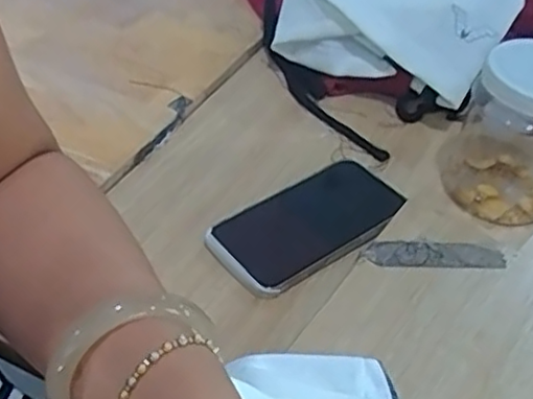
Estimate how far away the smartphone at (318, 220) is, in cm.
53.3
